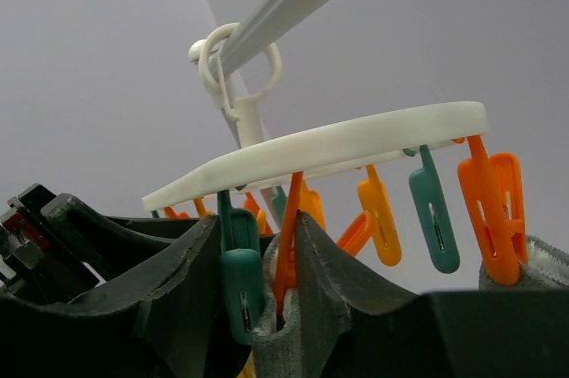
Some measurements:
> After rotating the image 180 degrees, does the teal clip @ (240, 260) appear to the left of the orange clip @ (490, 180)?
no
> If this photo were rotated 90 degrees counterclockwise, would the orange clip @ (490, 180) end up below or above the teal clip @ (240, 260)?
above
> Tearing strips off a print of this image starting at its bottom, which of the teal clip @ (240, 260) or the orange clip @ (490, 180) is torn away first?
the teal clip
